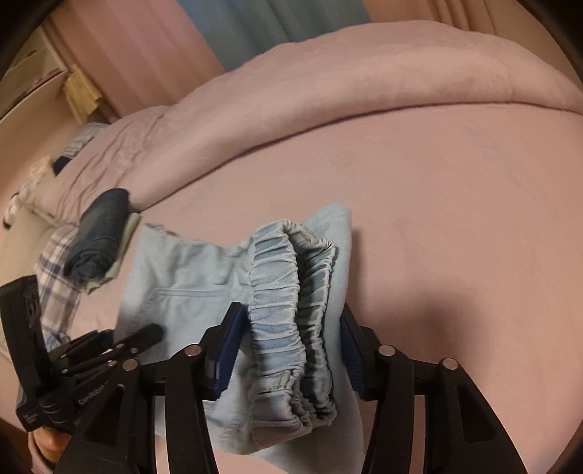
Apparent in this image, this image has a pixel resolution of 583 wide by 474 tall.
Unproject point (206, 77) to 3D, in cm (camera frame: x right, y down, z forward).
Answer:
(-41.4, -83.9, 79.9)

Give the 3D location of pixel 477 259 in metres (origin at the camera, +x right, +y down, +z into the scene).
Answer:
(0.133, 0.006, 0.120)

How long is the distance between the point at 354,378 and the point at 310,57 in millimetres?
615

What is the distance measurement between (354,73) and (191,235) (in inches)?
12.93

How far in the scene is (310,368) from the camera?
0.094m

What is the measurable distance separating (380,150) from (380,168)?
0.033m

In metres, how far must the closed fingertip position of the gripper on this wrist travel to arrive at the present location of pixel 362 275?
0.061

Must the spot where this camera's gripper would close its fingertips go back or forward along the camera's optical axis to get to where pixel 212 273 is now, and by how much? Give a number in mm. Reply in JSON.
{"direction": "forward", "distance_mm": 40}

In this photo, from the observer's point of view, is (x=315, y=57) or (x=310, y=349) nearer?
(x=310, y=349)

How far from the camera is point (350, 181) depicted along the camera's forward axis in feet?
0.709

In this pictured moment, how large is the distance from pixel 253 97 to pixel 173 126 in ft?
1.821

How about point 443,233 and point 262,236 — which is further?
point 443,233

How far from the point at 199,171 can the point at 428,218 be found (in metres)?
0.376

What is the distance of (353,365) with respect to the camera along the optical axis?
3.00 inches

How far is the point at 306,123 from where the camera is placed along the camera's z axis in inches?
11.61

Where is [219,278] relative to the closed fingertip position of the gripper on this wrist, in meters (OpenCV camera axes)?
(-0.055, -0.015, 0.036)

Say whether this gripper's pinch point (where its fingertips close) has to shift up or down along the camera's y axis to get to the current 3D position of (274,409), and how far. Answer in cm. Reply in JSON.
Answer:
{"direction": "down", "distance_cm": 3.0}

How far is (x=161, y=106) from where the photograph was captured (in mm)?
813

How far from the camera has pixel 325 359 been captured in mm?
96

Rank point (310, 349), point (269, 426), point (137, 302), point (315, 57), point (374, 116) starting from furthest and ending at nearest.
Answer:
point (315, 57), point (374, 116), point (137, 302), point (310, 349), point (269, 426)

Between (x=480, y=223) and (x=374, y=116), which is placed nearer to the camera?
(x=480, y=223)

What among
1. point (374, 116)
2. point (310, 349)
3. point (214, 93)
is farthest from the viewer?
point (214, 93)

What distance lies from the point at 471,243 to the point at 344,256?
10.7cm

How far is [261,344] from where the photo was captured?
0.324 feet

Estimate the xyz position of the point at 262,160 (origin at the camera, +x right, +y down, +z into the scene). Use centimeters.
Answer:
(-4.2, -13.4, 31.7)

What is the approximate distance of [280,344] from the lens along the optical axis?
9.5 cm

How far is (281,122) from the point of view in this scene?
297mm
